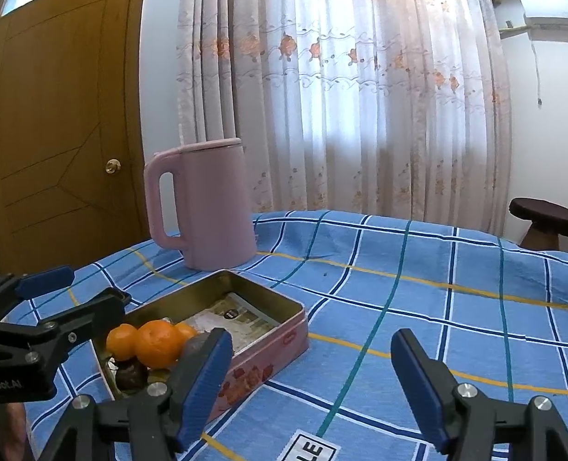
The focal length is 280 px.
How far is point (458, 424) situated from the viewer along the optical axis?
0.053 metres

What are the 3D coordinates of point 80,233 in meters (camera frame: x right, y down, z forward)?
(-0.806, -0.009, 0.910)

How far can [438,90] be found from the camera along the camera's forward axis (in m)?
1.356

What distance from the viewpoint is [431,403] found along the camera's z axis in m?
0.063

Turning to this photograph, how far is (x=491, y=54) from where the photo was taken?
1.449 metres

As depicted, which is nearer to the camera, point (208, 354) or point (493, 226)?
point (208, 354)

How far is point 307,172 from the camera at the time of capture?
1.216 m

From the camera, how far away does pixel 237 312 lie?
0.341 metres

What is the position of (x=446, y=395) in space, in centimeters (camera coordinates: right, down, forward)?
(4.8, 4.8, 6.3)

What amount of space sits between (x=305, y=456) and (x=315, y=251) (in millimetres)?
343

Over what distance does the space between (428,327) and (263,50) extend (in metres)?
1.140

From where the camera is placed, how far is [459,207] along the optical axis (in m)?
1.661

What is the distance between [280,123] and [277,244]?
742mm

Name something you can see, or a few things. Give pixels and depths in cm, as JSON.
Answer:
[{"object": "blue checked tablecloth", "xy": [445, 291], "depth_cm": 32.9}]

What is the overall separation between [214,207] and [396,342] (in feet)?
1.291

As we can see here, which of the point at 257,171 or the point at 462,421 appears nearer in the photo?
the point at 462,421

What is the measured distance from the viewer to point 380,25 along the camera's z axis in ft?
3.736

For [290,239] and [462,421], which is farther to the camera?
[290,239]
